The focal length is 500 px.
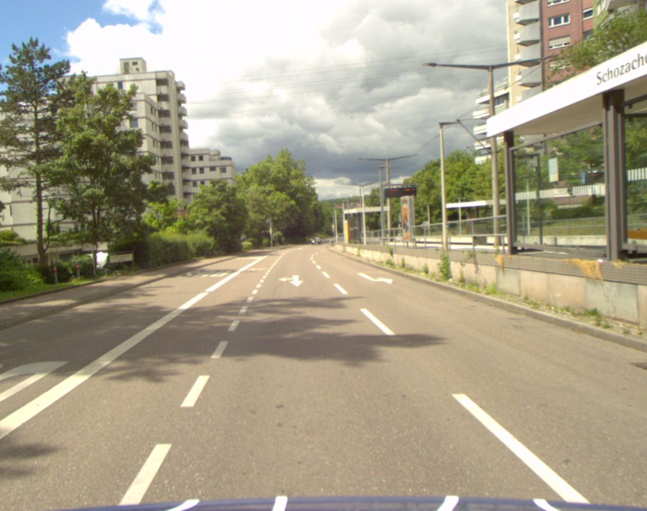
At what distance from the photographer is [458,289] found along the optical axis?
13.9m

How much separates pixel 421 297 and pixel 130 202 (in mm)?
15858

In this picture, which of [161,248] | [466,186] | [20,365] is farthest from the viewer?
[466,186]

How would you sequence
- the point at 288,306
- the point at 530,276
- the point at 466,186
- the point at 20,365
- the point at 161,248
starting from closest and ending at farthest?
the point at 20,365 → the point at 530,276 → the point at 288,306 → the point at 161,248 → the point at 466,186

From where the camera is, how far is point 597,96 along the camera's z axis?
25.7ft

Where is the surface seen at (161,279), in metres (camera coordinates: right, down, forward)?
(-7.06, 1.02, 21.24)

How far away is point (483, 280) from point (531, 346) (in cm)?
559

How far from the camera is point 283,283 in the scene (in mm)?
18407

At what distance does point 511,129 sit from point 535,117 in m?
1.03

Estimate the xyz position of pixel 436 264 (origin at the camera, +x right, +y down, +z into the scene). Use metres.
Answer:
(3.64, 0.30, 16.99)

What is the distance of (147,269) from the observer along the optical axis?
26.5 metres

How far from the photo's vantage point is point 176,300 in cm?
1411

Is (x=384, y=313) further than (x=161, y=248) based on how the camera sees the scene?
No

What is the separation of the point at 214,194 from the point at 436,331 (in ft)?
139

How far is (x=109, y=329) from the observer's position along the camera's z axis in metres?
9.66

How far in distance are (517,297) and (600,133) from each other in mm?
3998

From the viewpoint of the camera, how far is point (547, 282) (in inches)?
390

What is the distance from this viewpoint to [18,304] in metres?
13.2

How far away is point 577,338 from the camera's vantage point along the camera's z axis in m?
7.87

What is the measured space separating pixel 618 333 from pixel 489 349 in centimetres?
191

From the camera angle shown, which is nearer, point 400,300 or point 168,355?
point 168,355

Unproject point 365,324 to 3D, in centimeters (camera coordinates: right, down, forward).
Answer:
(74, 129, 959)

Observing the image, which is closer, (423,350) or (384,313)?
(423,350)
